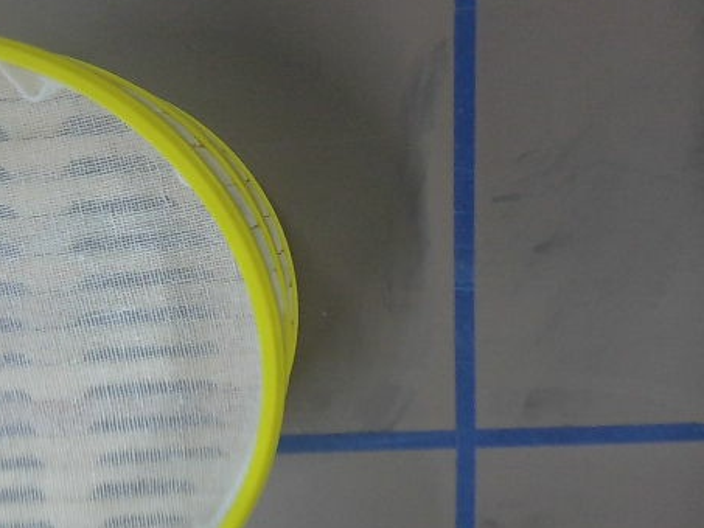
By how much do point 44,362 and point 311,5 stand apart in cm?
19.7

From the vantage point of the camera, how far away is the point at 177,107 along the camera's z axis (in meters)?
0.338

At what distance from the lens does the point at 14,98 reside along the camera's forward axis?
0.787ft

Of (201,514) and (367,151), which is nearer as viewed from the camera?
(201,514)

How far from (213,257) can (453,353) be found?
0.490 feet

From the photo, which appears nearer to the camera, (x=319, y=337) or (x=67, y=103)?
(x=67, y=103)

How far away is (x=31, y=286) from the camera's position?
0.258 meters

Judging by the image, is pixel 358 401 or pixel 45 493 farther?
pixel 358 401

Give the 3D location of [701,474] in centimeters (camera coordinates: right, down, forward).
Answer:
(17.6, 10.6, 36.6)

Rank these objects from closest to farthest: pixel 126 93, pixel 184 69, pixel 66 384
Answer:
pixel 126 93 → pixel 66 384 → pixel 184 69

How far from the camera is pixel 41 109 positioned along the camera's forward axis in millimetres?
243

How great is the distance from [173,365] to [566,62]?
0.225m

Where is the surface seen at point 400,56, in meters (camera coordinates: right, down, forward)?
(0.022, -0.096, 0.339)

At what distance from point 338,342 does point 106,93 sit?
7.02 inches

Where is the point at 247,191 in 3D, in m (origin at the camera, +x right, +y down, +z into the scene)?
(-0.041, -0.028, 0.281)

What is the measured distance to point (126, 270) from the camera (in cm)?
25.7

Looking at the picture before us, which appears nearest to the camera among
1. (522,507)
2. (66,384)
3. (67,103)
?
(67,103)

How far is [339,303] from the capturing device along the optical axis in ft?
1.152

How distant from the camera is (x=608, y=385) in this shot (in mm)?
359

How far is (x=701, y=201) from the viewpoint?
1.149 feet

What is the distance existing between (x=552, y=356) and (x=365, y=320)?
0.306 feet

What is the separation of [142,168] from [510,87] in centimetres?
18.0

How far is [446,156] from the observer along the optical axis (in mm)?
345
